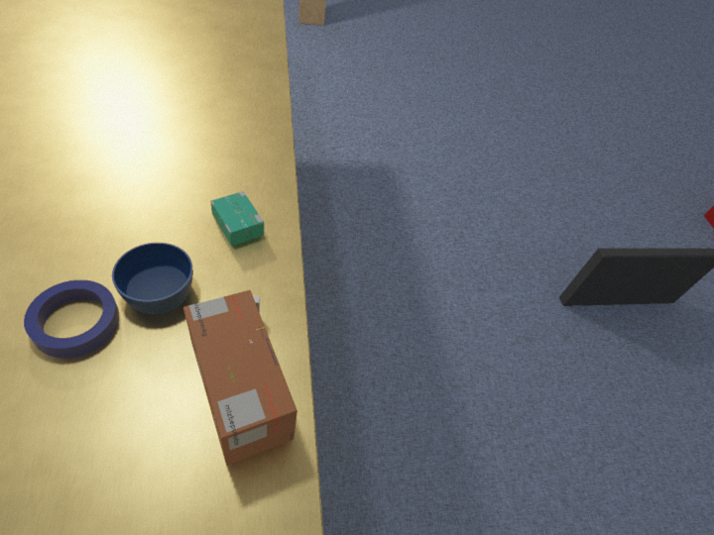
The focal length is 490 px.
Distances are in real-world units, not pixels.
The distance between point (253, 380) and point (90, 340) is 23.2 centimeters.
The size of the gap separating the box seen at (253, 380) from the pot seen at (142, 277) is 5.3 centimeters.
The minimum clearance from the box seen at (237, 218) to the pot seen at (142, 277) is 7.7 centimeters.
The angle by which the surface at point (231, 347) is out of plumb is 90 degrees.
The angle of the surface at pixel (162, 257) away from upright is 14 degrees.
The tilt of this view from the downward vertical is 40 degrees.
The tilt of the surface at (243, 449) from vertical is 0 degrees.
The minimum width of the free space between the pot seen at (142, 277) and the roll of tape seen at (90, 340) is 0.8 centimeters.
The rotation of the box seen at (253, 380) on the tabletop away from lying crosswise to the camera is 65 degrees.
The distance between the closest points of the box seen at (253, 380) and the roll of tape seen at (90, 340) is 10.1 centimeters.
